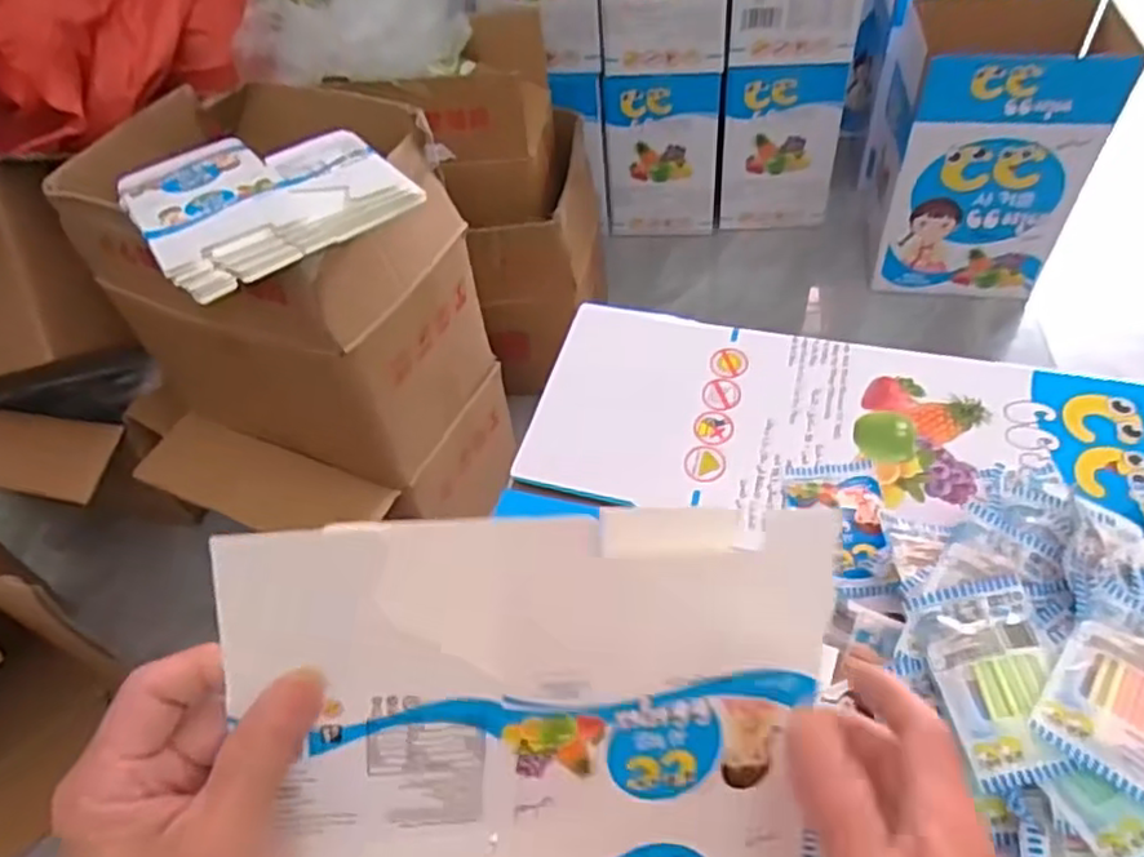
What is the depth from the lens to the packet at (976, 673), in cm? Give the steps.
Edges: (997, 577), (998, 794)
Real size across the line of sight ≈ 11.6 cm
Size in the image = √((998 - 997)² + (794 - 577)²) = 217 px
Focal length ≈ 800 px
Depth = focal length × real size / size in the image = 800 × 11.6 / 217 = 42.8 cm
